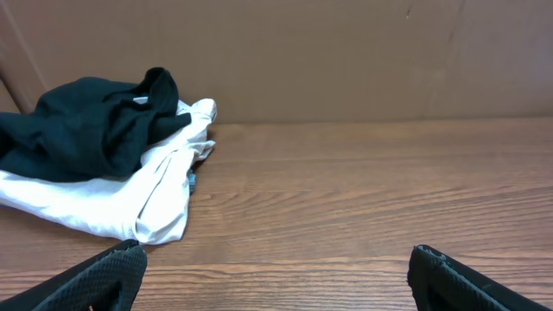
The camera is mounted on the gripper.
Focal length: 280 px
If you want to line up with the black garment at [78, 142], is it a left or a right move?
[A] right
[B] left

B

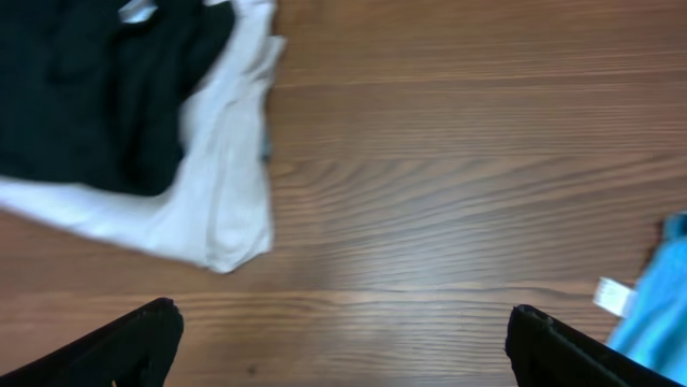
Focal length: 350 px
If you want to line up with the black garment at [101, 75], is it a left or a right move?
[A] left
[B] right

A

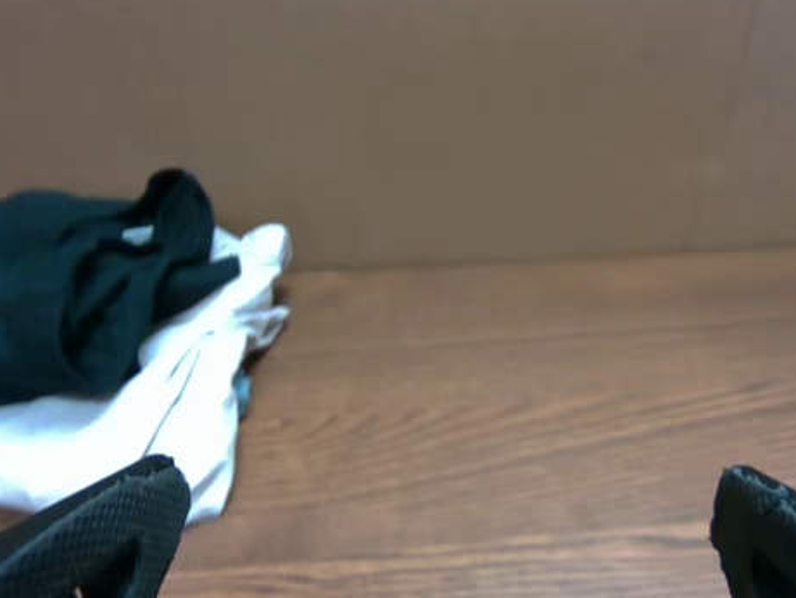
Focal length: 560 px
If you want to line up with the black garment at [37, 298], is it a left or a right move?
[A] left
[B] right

A

